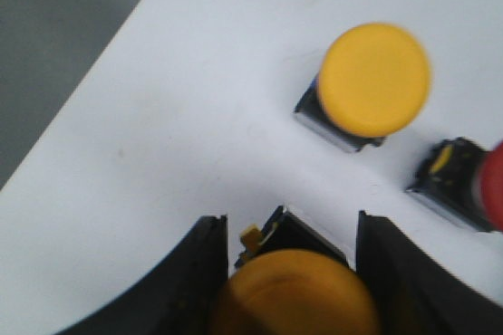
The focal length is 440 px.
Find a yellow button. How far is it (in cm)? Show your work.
Location: (295, 310)
Edges: (214, 315), (376, 315)
Size in the image = 376 − 214 = 162 px
True size ≈ 3.6 cm
Depth = focal length × true size / size in the image = 440 × 3.6 / 162 = 9.8 cm
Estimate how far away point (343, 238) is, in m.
0.22
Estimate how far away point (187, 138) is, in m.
0.21
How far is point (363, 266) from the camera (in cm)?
12.3
